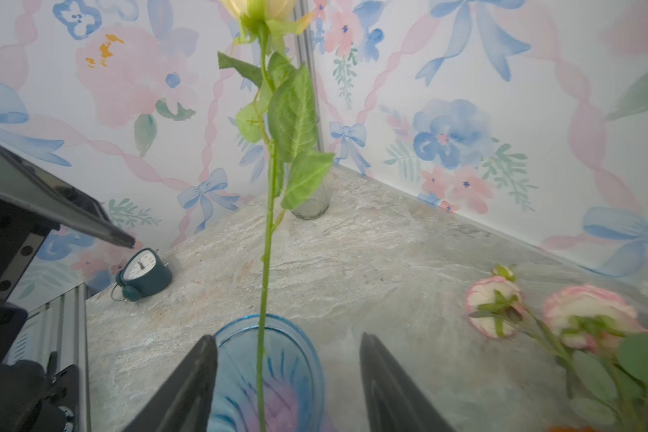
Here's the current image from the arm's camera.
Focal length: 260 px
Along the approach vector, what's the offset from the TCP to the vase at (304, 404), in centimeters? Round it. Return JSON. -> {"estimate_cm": 3}
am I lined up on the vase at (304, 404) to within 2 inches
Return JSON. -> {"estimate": false}
